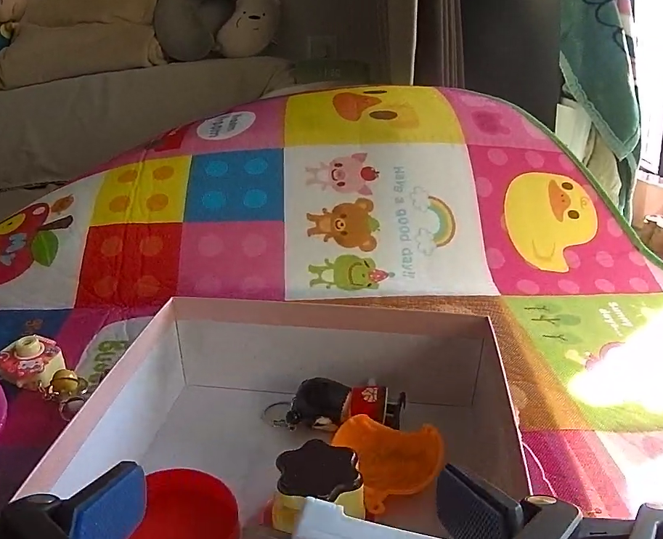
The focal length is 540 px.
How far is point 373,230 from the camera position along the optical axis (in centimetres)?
53.1

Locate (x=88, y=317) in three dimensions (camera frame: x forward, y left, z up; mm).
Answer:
(445, 215, -39)

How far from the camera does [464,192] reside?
1.823 ft

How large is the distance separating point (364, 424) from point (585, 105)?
1.369 meters

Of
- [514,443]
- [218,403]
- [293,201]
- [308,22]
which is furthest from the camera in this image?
[308,22]

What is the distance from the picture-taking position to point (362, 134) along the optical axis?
58.9cm

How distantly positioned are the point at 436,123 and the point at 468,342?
36.1cm

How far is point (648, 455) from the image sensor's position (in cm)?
29.2

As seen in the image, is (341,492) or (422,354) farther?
(422,354)

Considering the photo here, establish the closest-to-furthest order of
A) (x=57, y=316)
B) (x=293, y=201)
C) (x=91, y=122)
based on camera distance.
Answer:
(x=57, y=316), (x=293, y=201), (x=91, y=122)

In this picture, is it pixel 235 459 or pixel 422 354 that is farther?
pixel 422 354

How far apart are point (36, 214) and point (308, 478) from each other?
46.3 cm

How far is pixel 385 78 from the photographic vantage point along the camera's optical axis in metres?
0.953

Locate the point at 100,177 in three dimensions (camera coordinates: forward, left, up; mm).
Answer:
(562, 255, 109)

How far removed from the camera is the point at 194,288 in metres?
0.488

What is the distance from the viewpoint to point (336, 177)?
55.6 centimetres

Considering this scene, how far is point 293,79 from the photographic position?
1.128 m

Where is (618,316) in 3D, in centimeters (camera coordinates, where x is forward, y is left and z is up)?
(46.3, -27.4, -3.7)

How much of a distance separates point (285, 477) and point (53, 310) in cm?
34.1

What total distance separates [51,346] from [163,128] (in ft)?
3.067

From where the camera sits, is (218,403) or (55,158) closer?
(218,403)

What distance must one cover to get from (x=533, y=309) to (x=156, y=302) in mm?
344

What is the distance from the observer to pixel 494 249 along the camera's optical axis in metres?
0.537
